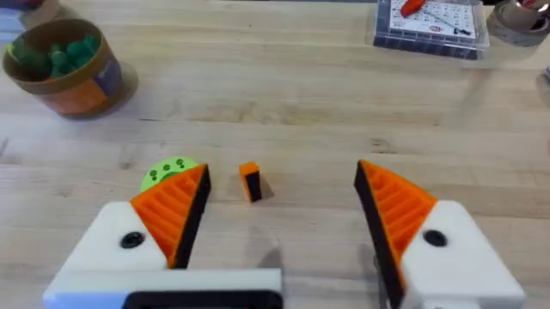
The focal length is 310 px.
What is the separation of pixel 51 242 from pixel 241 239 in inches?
9.89

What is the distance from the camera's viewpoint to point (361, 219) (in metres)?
0.427

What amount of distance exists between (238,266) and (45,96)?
1.200ft

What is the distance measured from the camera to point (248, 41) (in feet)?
1.977

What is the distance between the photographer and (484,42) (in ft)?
1.779

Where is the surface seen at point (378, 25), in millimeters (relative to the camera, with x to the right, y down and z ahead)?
(183, -229, 575)

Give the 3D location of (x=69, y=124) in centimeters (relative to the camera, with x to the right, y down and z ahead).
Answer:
(-34.0, -4.1, 50.9)

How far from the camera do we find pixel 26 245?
41.3cm

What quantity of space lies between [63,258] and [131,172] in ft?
0.447

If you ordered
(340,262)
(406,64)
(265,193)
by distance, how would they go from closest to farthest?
(340,262) < (265,193) < (406,64)

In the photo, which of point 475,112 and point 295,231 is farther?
point 475,112

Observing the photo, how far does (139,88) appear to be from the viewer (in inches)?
21.48

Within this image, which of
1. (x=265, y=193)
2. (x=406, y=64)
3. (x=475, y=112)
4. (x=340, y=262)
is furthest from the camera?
(x=406, y=64)

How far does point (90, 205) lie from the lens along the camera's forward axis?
439mm

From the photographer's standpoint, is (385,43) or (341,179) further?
(385,43)

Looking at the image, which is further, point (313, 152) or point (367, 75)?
point (367, 75)

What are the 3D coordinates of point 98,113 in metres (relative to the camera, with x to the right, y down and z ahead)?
(-0.297, -0.060, 0.516)

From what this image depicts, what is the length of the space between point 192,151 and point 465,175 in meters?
0.407

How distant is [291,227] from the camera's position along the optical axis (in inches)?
16.61

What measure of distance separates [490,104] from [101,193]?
623 millimetres

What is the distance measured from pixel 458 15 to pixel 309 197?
0.448 m

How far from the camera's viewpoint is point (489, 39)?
0.592 metres

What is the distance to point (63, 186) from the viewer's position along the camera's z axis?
0.454 m
